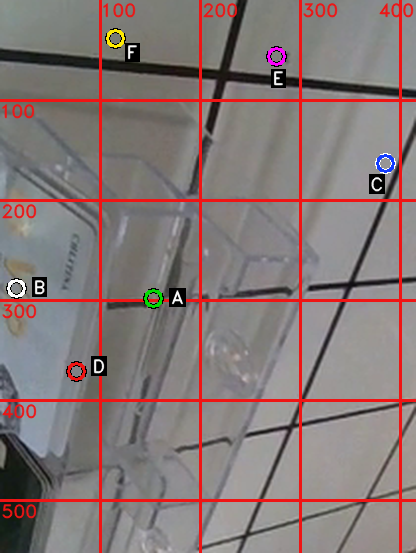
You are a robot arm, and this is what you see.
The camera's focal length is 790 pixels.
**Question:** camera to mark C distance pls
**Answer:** 34.2 centimeters.

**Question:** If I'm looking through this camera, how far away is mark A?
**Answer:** 33.1 centimeters.

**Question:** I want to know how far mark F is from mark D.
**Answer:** 10.6 centimeters.

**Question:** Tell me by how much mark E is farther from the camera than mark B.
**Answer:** 5.6 centimeters.

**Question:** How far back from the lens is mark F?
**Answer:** 25.7 centimeters.

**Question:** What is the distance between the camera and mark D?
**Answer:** 22.8 centimeters.

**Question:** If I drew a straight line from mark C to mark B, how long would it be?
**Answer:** 18.0 centimeters.

